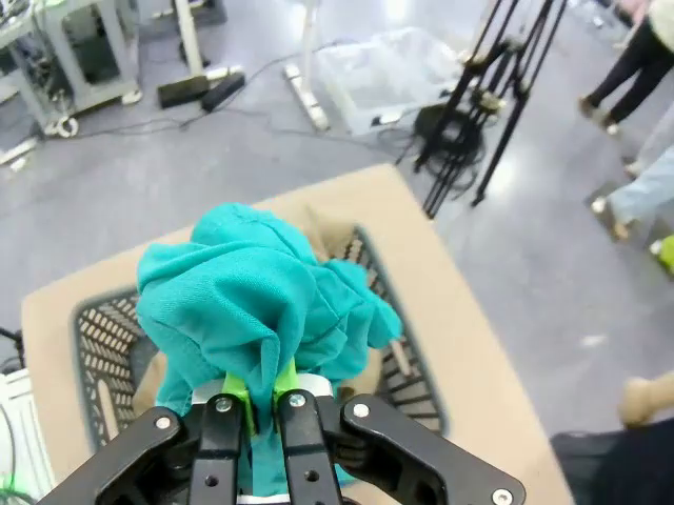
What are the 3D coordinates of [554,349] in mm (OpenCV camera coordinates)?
(880, 362, 1355)

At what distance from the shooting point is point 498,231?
62.03 inches

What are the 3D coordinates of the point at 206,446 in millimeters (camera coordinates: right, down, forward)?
(-33, 46, 84)

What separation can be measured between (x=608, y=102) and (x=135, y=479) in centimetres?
306.4

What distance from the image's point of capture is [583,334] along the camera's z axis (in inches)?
54.64

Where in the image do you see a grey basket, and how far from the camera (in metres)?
[103,340], 0.351 metres

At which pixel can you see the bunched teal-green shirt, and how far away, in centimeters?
(263,299), 10.7 centimeters

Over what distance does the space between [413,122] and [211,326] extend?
1.881 m

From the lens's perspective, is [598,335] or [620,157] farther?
[620,157]

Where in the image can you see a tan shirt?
(367, 371)

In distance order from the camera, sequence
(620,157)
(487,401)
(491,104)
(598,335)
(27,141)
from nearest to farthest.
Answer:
(487,401) → (491,104) → (598,335) → (27,141) → (620,157)

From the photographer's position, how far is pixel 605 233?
1.628 metres

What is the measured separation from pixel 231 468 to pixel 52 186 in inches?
79.11

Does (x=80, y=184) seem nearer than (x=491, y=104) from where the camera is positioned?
No

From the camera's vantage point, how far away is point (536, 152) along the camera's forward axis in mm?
1808

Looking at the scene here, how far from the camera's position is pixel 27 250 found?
1.332 metres

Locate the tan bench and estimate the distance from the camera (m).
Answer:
[462, 338], 0.449 m

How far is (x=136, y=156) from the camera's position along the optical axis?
1.589 m

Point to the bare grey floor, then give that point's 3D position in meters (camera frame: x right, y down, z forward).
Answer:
(125, 158), at (-1.009, -0.489, 1.578)

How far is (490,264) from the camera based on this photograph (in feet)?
4.936

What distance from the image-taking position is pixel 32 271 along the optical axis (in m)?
1.295

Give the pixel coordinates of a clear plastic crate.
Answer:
(395, 63)

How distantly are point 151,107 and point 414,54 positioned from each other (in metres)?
1.486
